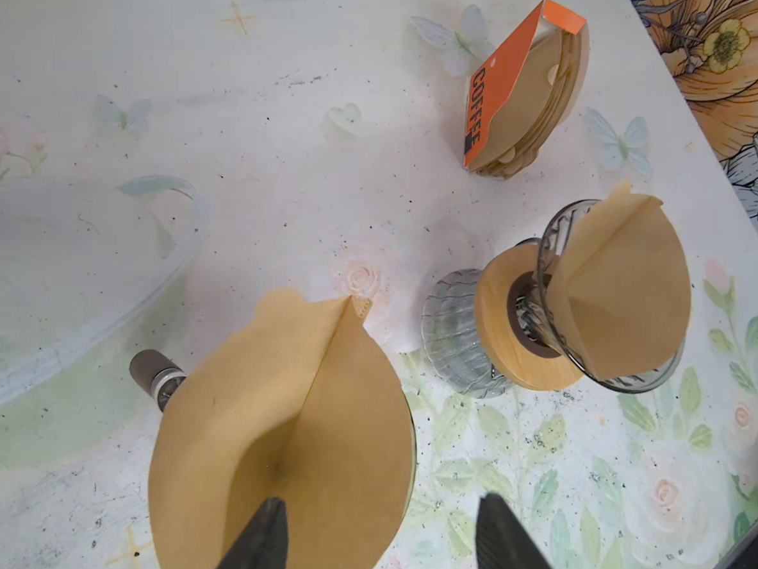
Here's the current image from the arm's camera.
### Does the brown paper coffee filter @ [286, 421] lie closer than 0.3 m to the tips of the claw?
yes

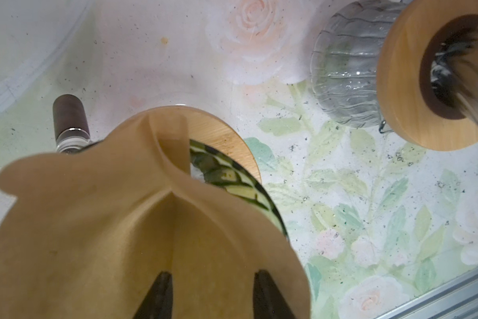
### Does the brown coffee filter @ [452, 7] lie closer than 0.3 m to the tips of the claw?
yes

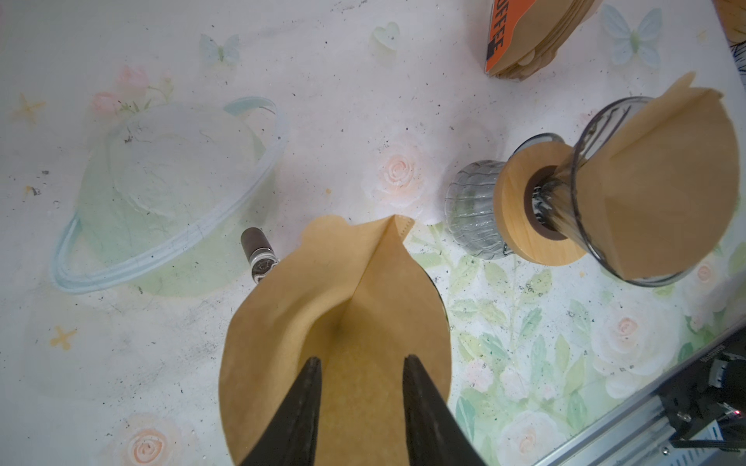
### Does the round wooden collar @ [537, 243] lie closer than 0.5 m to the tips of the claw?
yes

